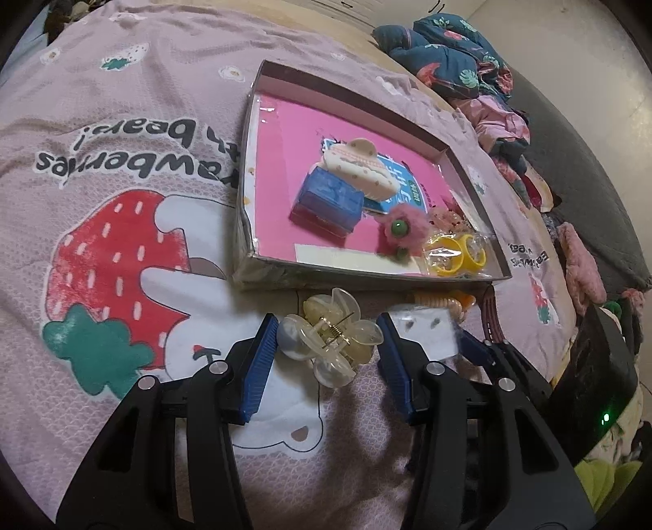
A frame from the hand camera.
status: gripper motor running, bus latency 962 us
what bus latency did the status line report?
962 us
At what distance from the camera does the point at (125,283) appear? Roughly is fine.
about 4in
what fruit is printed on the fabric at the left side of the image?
a red strawberry
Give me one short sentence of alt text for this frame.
A robot gripper with blue-tipped fingers reaches over a printed bedsheet beside an open box of small trinkets.
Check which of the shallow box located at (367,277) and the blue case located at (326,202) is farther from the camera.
the blue case
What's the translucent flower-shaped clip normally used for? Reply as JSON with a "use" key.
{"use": "holding hair in place"}
